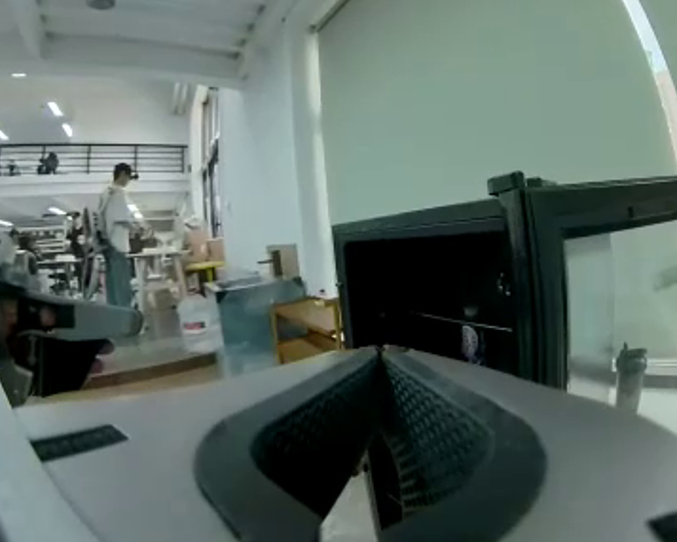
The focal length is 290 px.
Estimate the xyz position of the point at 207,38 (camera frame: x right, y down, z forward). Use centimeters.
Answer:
(-130.7, -203.4, 201.1)

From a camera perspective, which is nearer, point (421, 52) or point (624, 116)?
point (624, 116)

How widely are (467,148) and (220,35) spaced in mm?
2522

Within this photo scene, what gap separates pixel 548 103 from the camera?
2.192 feet

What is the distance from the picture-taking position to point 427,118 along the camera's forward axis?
42.70 inches

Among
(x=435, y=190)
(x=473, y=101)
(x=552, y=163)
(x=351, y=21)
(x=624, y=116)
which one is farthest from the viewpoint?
(x=351, y=21)

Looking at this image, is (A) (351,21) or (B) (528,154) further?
(A) (351,21)

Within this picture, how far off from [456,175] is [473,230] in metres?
0.900

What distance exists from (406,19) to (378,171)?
31.87 inches

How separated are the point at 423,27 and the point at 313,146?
102.3 cm

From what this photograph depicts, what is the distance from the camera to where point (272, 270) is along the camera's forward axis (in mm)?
1958

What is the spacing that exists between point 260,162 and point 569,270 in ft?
7.811

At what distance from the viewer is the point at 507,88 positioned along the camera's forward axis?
0.765m

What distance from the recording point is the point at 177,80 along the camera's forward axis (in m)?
2.251

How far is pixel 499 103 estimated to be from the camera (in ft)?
2.645

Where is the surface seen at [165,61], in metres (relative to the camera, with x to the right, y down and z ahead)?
(-1.697, -1.815, 2.043)

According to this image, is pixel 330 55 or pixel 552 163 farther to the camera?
pixel 330 55

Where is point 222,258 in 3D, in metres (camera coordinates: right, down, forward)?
(-1.610, -0.133, 3.962)

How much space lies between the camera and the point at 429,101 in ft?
3.455

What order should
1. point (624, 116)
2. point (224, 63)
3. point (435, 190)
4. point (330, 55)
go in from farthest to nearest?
1. point (224, 63)
2. point (330, 55)
3. point (435, 190)
4. point (624, 116)

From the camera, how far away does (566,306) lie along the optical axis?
7.04 inches

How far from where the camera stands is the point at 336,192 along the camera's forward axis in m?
1.746

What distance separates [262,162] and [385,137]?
1262mm
